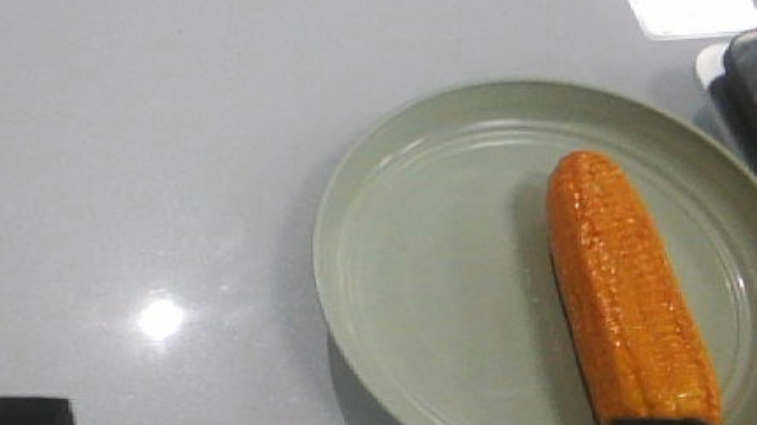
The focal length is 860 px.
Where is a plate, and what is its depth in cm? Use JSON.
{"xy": [432, 271], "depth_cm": 35.8}
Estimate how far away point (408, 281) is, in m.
0.355
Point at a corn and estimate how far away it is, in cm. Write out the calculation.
Position in the image: (640, 348)
Edge pixels: (567, 313), (675, 280)
Size in pixels = √((675 − 567)² + (313 − 280)²) = 113 px
True size ≈ 4.0 cm
Depth = focal length × true size ÷ size in pixels = 860 × 4.0 ÷ 113 = 30.4 cm
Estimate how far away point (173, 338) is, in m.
0.341
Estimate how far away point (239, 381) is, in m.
0.332
